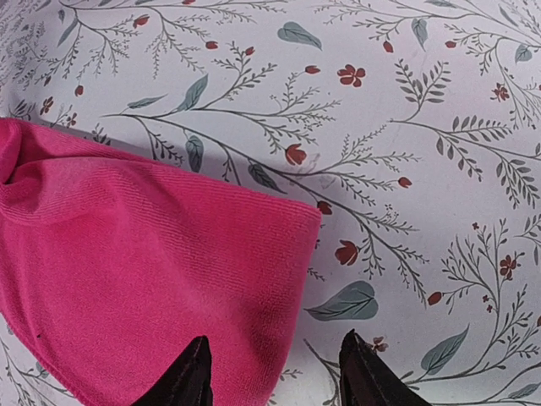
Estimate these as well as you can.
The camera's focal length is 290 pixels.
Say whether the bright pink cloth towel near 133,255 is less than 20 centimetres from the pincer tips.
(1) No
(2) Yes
(2)
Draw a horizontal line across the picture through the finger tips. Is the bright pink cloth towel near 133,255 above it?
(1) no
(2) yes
(2)
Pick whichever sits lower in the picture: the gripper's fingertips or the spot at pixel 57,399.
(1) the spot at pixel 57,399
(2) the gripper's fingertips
(1)
